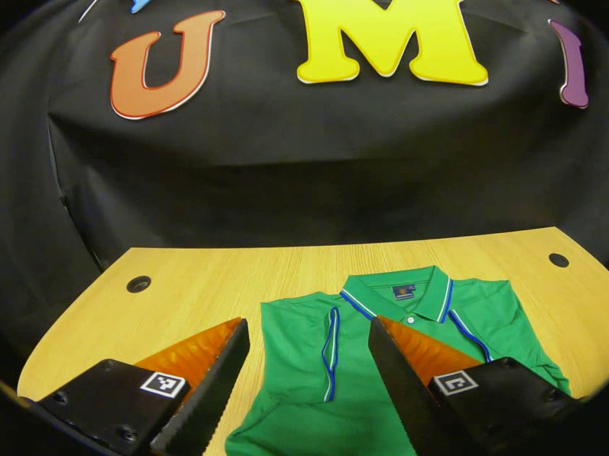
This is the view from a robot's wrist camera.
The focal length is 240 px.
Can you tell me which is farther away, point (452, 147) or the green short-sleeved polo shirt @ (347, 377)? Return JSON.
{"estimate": "point (452, 147)"}

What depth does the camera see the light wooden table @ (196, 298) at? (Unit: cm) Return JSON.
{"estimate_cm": 36}

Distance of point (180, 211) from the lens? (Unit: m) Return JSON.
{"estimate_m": 0.44}

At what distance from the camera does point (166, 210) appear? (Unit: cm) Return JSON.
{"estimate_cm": 44}

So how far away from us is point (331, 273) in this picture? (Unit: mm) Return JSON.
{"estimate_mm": 402}

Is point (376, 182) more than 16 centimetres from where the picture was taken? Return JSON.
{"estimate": true}

